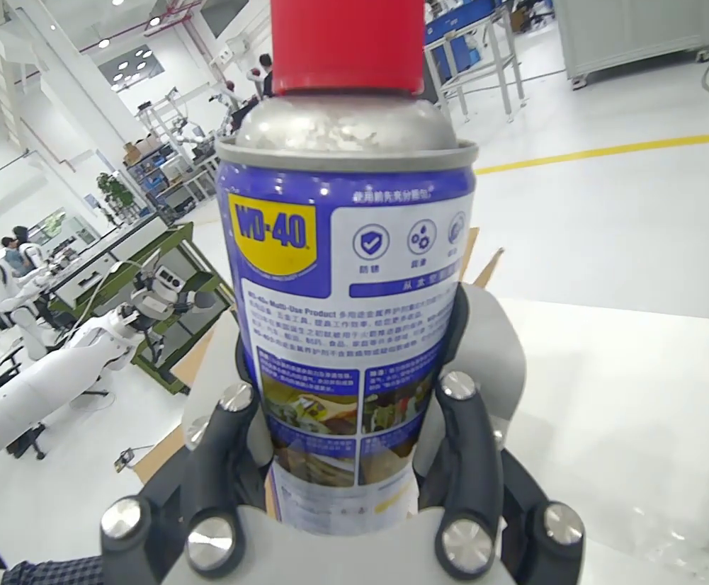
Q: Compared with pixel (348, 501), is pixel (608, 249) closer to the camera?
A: nope
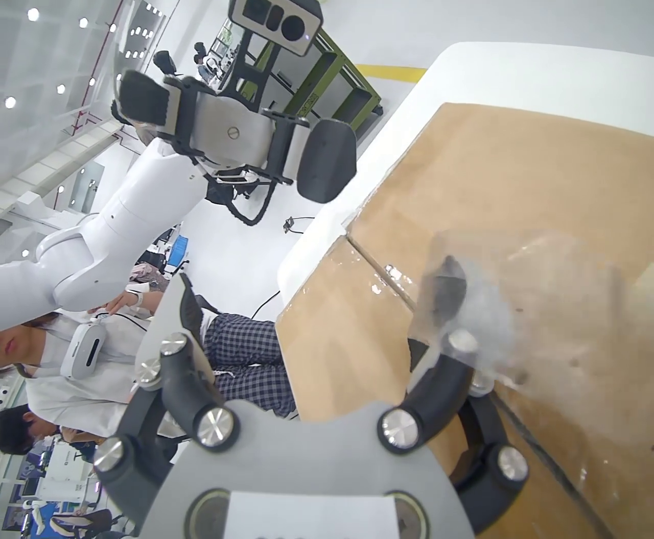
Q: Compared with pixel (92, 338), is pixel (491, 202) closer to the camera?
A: yep
